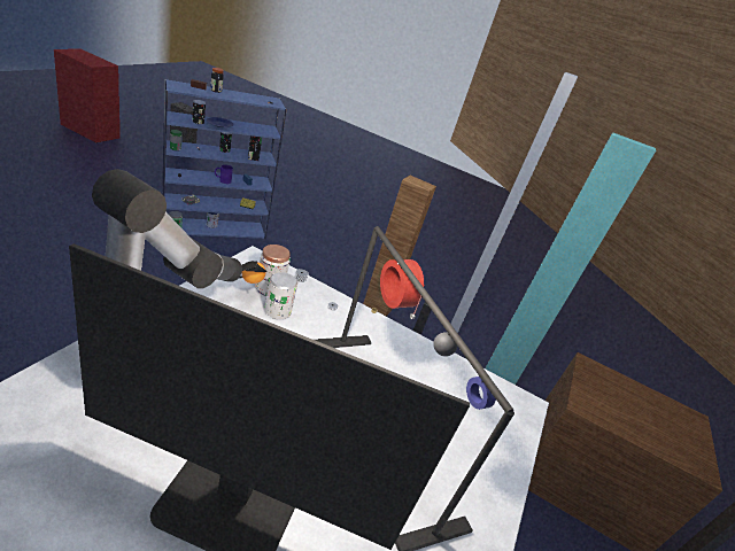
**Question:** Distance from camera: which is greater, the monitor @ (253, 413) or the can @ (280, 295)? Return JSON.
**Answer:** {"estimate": "can"}

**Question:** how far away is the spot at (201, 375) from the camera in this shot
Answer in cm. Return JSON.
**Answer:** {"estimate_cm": 70.8}

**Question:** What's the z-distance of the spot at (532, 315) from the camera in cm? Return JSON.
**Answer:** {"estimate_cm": 240.2}

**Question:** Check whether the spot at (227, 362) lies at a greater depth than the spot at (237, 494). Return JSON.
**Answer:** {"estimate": false}

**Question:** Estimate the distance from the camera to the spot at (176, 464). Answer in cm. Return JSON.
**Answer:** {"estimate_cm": 89.8}

